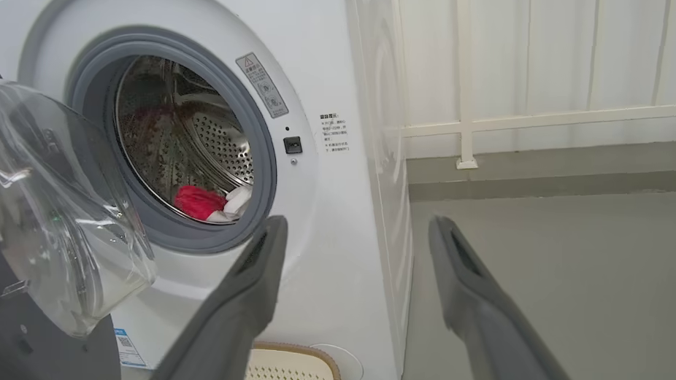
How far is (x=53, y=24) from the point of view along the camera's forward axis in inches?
18.99

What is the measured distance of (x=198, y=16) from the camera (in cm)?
43.4

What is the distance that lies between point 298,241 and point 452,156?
110.1 centimetres

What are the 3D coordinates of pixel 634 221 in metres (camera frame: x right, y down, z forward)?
(0.852, 0.090, 0.989)

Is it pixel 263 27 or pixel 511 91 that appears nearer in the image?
pixel 263 27

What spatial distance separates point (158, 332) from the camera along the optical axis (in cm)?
69.2

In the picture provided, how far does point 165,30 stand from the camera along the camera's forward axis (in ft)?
1.492

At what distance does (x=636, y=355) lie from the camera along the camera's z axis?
618 mm

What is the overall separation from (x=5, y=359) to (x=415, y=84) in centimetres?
136.0

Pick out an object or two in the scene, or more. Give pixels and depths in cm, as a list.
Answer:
- white railing (536, 117): 126.1 cm

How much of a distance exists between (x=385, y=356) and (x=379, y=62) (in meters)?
0.470

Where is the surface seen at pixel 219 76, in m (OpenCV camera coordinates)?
(-0.151, -0.144, 0.459)

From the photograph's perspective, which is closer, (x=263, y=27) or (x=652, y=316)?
(x=263, y=27)

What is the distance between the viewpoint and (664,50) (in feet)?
3.456

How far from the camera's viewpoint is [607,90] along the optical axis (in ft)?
3.902

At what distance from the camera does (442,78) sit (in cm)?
134.3

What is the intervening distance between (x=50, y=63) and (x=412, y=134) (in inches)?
45.05

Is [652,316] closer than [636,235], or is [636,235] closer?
[652,316]
